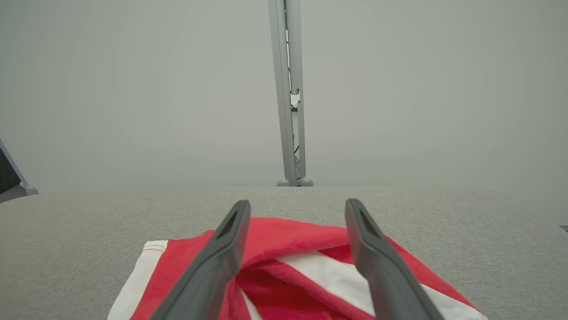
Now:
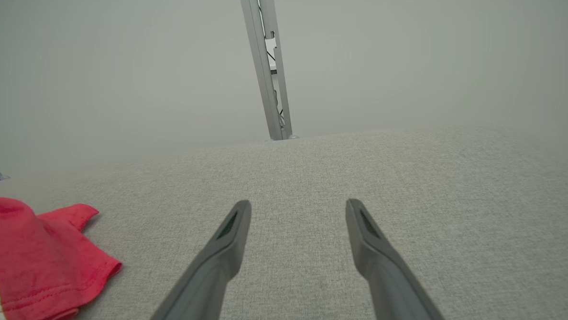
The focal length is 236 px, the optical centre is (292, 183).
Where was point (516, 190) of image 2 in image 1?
[507, 262]
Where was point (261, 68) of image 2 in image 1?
[284, 118]
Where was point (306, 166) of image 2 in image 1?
[322, 219]
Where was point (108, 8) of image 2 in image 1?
[157, 55]
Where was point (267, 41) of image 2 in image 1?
[292, 95]
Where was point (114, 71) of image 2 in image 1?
[152, 107]
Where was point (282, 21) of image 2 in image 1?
[307, 81]
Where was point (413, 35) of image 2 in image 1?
[422, 101]
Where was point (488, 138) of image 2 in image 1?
[486, 207]
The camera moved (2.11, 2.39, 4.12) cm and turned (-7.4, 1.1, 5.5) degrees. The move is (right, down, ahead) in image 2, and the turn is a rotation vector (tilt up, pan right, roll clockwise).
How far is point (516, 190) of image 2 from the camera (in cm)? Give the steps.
Match in image 1: (507, 262)
Lens distortion: too large to triangulate
Depth by eye ≈ 22.0 cm
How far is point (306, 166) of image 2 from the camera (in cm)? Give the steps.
Match in image 1: (322, 219)
Lens distortion: small
Corrected for the turn = (322, 219) rotated by (7.4, -1.1, -5.5) degrees = (319, 185)
Parallax in y = 185 − 166 = 19 px
Pixels from centre = 185 − 183 = 2 px
Depth = (focal length × move down − pixels from centre × move ahead) ÷ parallax = (236 × 2.39 − 2 × 4.12) ÷ 19 = (564.04 − 8.24) ÷ 19 = 555.8 ÷ 19 = 29.3 cm
